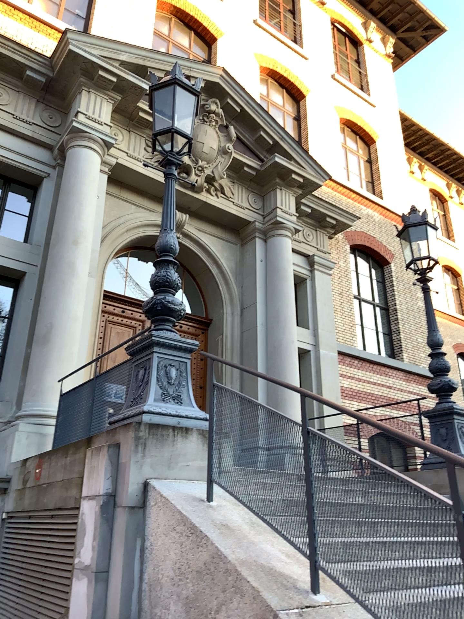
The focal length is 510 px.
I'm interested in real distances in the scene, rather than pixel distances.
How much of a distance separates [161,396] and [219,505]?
1.04 m

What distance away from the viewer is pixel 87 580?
333 centimetres

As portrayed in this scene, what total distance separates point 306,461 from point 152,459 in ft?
4.37

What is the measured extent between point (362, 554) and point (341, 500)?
0.26m

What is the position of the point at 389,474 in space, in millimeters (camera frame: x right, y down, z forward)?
(672, 727, 2184)

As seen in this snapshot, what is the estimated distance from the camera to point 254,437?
3.20m

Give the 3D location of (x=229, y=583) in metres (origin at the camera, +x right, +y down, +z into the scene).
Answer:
(-0.01, 1.40, 2.57)

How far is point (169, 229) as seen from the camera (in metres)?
4.85

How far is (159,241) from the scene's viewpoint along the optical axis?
4777mm

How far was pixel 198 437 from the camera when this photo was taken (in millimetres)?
3891

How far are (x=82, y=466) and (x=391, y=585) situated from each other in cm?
247

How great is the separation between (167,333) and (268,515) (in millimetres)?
1863

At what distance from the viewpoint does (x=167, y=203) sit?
4871mm

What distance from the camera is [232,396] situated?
11.5 ft

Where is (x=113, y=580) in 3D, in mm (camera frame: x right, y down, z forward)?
(-753, 1778, 3293)

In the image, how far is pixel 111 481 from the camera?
3.55 m

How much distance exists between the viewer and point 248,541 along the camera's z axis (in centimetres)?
287
